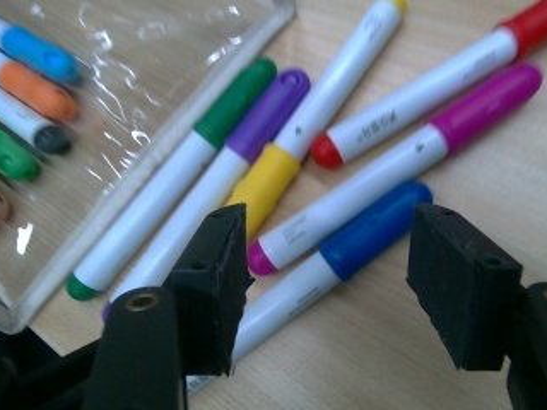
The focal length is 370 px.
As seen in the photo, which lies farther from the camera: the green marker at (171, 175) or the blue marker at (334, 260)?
The green marker

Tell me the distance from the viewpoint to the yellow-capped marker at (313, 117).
Approximately 0.155 metres

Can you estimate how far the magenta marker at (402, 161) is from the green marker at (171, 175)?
Approximately 0.098 metres

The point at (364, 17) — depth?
Approximately 0.160 metres

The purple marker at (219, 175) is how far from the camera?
Approximately 0.158 metres

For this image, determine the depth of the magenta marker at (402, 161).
Approximately 0.139 metres

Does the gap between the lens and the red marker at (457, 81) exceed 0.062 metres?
Yes

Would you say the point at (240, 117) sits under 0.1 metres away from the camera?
No

